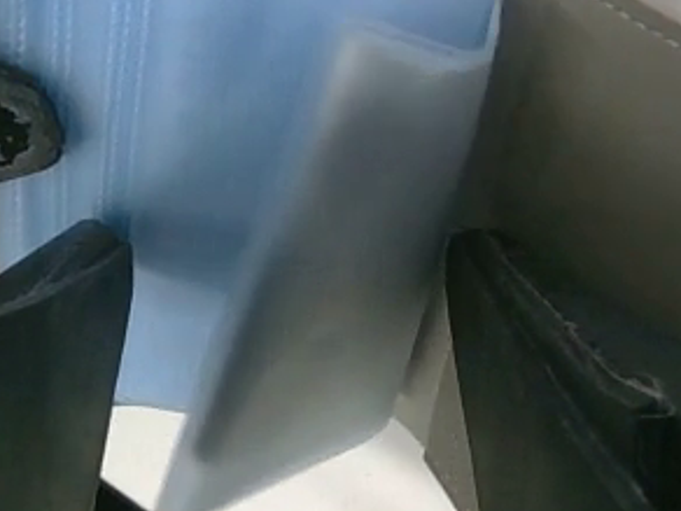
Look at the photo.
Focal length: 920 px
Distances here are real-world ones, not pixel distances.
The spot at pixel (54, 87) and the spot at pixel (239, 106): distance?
approximately 2.8 cm
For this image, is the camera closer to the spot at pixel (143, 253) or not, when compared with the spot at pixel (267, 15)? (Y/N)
N
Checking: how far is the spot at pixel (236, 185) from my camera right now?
approximately 13.3 cm
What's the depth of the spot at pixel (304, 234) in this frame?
approximately 12.9 cm
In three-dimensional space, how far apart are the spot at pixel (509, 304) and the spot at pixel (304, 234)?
approximately 3.0 cm
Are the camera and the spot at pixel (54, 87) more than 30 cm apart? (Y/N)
N
